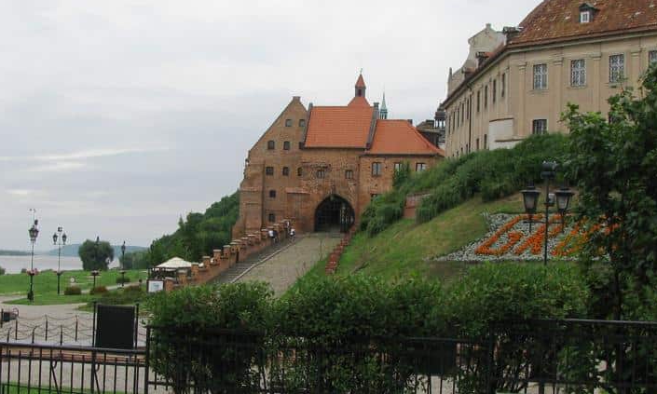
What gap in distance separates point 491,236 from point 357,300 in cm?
2560

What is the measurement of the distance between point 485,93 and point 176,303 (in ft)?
144

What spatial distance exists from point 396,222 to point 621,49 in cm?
1491

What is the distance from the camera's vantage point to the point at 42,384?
58.7 ft

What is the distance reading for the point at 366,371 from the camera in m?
11.5

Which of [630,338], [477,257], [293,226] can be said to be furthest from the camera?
[293,226]

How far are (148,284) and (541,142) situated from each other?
19.7 m

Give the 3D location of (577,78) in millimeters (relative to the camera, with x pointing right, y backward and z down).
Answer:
(12468, -44739, -5922)

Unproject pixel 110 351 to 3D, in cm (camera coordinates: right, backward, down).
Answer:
(-284, -1202, 201)

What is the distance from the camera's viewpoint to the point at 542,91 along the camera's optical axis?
46003mm

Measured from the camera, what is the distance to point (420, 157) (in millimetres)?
73211

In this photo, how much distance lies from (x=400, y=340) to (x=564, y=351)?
6.61 feet

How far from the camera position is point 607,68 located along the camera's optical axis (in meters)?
43.5

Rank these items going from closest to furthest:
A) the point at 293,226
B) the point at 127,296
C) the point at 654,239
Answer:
the point at 654,239 → the point at 127,296 → the point at 293,226

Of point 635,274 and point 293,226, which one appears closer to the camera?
point 635,274

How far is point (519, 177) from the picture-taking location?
133ft

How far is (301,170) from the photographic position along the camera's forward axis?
79.1 m

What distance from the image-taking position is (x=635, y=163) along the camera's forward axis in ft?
47.5

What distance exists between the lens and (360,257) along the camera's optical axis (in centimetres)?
4553

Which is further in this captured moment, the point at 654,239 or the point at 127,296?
the point at 127,296

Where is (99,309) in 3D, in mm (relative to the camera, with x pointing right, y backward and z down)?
(-3900, -15672, 1915)

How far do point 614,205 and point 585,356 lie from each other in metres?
4.18
